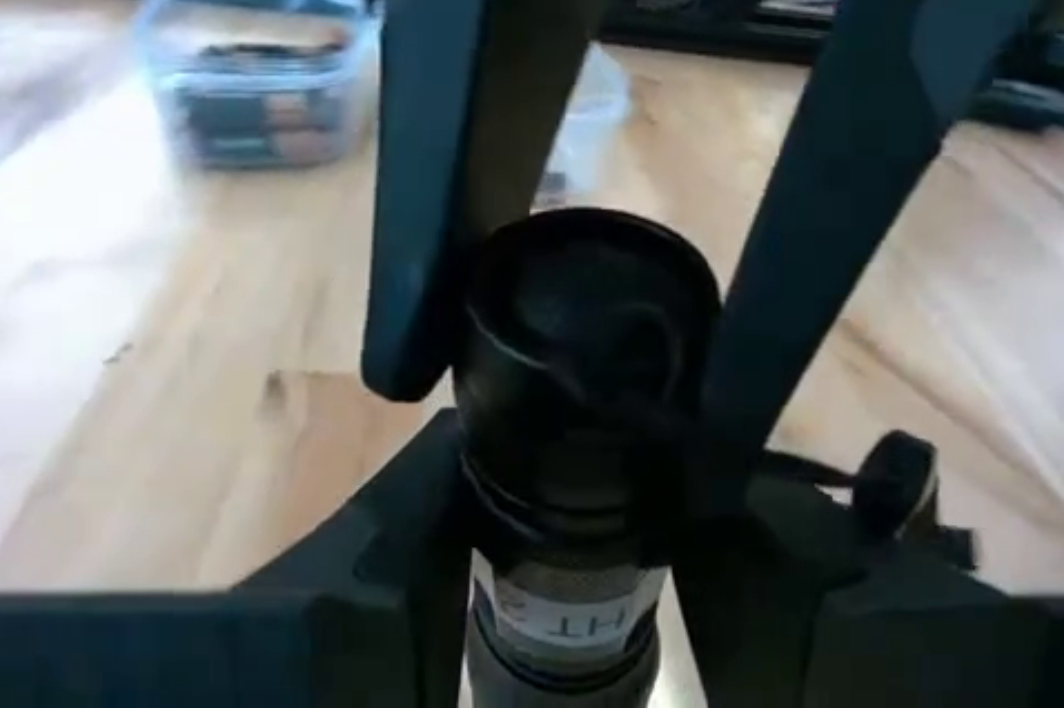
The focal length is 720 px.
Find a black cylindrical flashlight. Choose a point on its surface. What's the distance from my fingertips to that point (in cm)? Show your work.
Where the fingertips would meet: pixel (567, 439), depth: about 11.0 cm
Black cylindrical flashlight: pixel (590, 306), depth: about 7.2 cm
Ahead = object depth - fingertip depth = 7.2 - 11.0 = -3.8 cm
Right of the fingertips: about -0.1 cm
Down from the fingertips: about -2.0 cm
Total distance = sqrt(ahead^2 + right^2 + down^2) = sqrt((-3.8)^2 + (-0.1)^2 + (-2.0)^2) = 4.3 cm
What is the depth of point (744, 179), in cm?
34.6
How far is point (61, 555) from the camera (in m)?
0.161
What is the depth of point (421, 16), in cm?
6.4
